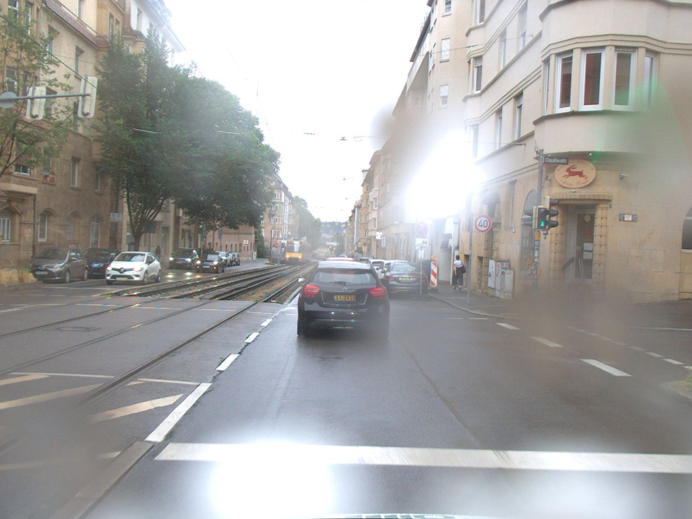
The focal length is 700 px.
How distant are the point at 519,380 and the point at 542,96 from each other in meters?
15.2

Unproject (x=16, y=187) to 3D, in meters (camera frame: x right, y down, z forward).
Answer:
(-15.93, -3.32, 34.13)

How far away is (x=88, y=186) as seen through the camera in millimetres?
45547

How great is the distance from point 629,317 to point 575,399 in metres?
10.2

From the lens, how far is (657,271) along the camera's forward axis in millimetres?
20494

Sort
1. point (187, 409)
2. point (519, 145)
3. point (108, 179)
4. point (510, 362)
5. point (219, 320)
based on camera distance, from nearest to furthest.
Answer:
point (187, 409) < point (510, 362) < point (219, 320) < point (519, 145) < point (108, 179)

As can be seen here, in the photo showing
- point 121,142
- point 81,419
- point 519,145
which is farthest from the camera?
point 121,142

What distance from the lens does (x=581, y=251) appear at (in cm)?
2172

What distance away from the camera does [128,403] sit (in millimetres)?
6915

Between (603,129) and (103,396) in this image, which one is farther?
(603,129)

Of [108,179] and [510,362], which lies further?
[108,179]

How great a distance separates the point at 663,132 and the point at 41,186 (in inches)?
1243

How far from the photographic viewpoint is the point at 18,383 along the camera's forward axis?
7444 mm

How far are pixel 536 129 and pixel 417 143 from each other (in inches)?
1450

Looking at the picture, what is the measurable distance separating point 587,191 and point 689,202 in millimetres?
3047

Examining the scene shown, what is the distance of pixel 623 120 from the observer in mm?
19915

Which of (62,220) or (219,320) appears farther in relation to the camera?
(62,220)

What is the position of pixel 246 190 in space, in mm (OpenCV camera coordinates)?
(-9373, -6188, 66187)

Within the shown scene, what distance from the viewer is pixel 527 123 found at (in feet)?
84.1

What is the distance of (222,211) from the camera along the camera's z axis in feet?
230

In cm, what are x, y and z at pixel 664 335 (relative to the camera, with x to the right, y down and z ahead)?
(647, 147, 1404)

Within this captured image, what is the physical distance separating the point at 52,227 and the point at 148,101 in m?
9.33

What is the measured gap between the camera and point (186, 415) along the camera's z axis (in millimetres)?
6722
